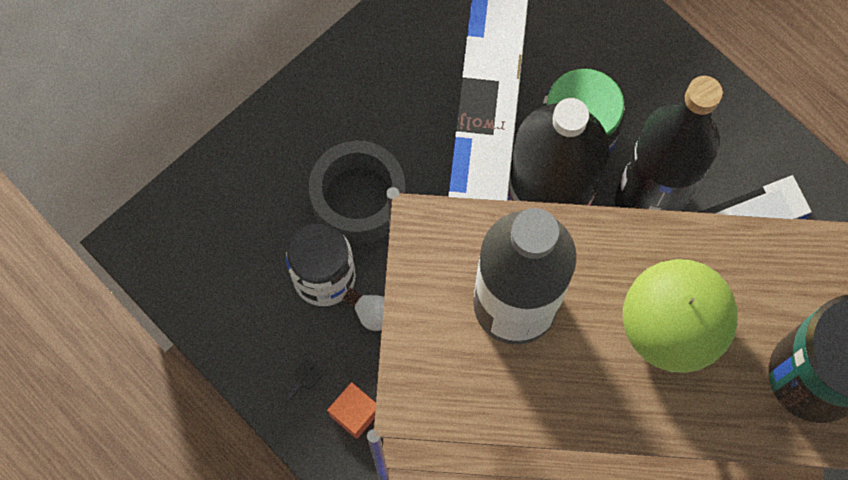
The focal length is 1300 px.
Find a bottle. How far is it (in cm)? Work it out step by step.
Location: (523, 275)
Endpoints: (478, 268), (569, 283)
Apparent size = √((569 - 478)² + (283 - 268)²) = 92 px
True size ≈ 6.2 cm
Distance from the camera = focal length · true size / apparent size = 1300 · 6.2 / 92 = 87.6 cm
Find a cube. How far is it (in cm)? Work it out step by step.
Location: (353, 410)
Endpoints: (341, 425), (366, 396)
Apparent size = √((366 - 341)² + (425 - 396)²) = 38 px
True size ≈ 4.0 cm
Distance from the camera = focal length · true size / apparent size = 1300 · 4.0 / 38 = 136.8 cm
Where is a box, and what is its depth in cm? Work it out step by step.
Location: (488, 100)
Endpoints: (461, 95), (516, 101)
Apparent size = √((516 - 461)² + (101 - 95)²) = 55 px
True size ≈ 5.3 cm
Distance from the camera = focal length · true size / apparent size = 1300 · 5.3 / 55 = 125.3 cm
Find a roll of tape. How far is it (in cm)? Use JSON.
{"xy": [344, 162], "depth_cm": 143.0}
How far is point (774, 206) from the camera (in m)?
1.403
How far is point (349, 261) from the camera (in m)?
1.339
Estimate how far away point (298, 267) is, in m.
1.318
